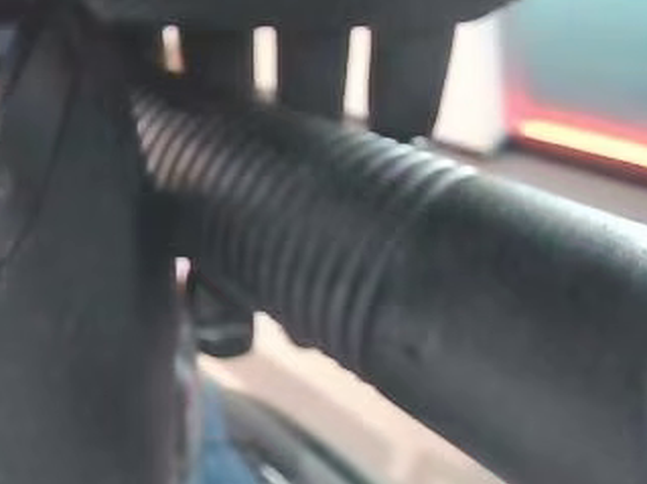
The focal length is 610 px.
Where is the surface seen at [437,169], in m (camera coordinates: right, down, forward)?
(0.013, -0.009, 0.077)

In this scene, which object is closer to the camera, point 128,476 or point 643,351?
point 643,351

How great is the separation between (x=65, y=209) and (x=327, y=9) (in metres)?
0.04

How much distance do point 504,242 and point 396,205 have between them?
0.01 m

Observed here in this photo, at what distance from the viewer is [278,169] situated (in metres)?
0.08

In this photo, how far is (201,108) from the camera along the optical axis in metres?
0.09

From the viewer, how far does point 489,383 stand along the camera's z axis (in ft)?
0.21

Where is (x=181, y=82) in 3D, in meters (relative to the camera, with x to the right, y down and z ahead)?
(-0.022, -0.025, 0.091)

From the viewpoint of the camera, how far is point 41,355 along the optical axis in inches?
2.65

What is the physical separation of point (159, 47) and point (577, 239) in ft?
0.21

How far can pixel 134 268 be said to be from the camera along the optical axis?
73mm

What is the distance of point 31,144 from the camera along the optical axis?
0.06m

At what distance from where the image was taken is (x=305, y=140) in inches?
3.16

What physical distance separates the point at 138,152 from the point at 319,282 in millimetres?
28

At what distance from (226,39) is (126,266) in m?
0.04

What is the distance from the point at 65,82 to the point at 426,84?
0.07m

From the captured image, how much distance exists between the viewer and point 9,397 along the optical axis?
0.07m

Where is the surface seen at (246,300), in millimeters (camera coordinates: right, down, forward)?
(-11, 8, 82)

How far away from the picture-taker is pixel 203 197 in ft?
0.26
